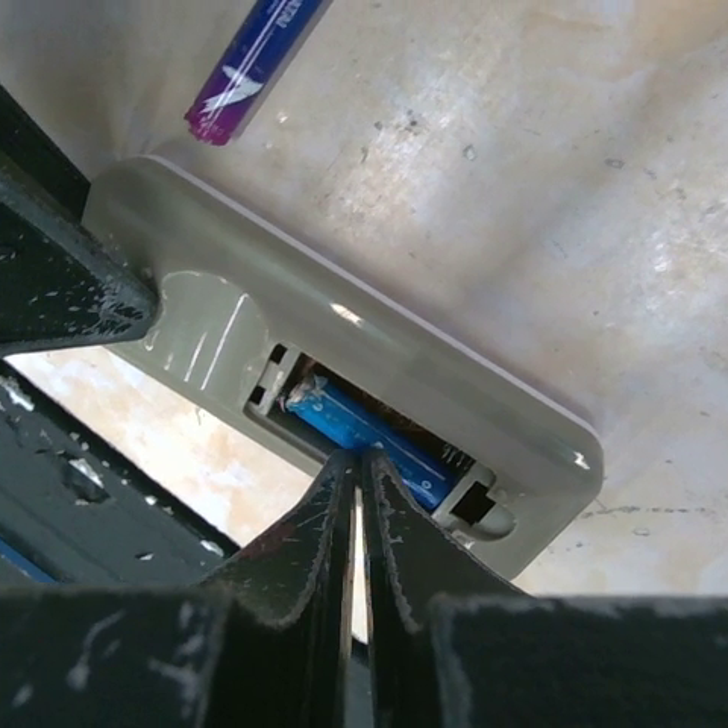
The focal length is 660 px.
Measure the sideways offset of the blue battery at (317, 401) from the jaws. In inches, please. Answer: Should be 0.4 in to the left.
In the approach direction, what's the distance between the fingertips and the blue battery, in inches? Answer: Still 0.3 in.
